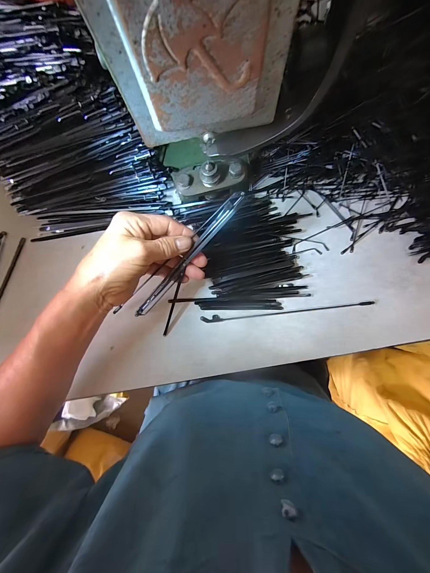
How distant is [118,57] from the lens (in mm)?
113

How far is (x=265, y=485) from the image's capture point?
0.543 ft

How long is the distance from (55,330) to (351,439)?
26.2cm

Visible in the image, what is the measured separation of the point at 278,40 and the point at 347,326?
0.27 metres

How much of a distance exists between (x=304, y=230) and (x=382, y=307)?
13.1 cm

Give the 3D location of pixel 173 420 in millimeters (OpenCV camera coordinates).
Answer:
(-36, 118, 217)

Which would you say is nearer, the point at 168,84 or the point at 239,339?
the point at 168,84

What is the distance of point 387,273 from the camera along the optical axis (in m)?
0.30

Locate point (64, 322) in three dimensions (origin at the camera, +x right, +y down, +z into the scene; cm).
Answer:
(-12.5, 3.0, 20.4)

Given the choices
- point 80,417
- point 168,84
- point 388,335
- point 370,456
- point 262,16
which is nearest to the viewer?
point 262,16

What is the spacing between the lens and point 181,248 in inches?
9.46

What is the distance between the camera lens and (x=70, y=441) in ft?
2.91

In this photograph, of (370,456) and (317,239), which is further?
(317,239)

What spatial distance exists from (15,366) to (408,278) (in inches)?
16.43

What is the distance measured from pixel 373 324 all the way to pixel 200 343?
0.680 ft

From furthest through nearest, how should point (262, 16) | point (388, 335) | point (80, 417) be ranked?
point (80, 417)
point (388, 335)
point (262, 16)

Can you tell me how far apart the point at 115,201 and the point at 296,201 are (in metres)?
0.23

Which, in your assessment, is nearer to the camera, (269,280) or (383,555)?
(383,555)

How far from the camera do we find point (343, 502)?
159mm

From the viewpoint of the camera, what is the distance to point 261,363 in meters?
0.30

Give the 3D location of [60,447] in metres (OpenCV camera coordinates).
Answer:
(-0.535, 0.562, 0.857)

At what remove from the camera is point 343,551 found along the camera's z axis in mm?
133

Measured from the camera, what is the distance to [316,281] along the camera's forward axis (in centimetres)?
29.9
